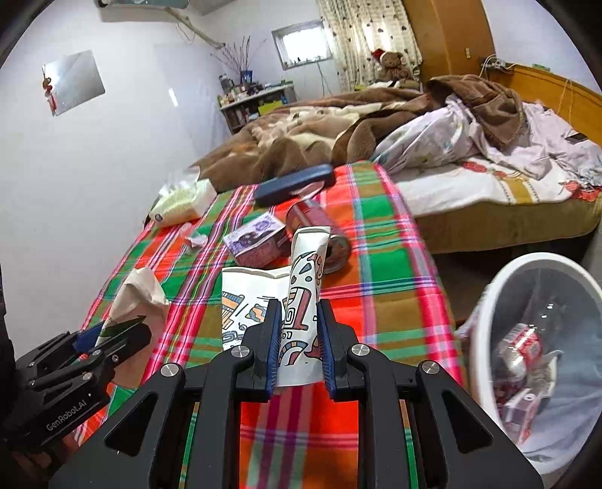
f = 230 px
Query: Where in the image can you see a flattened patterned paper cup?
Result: (301, 293)
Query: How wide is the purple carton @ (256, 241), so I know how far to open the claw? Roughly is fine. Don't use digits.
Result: Sixty-six millimetres.
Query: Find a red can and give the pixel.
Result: (310, 216)
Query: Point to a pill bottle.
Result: No pill bottle in this image.
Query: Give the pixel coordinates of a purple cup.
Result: No purple cup in view.
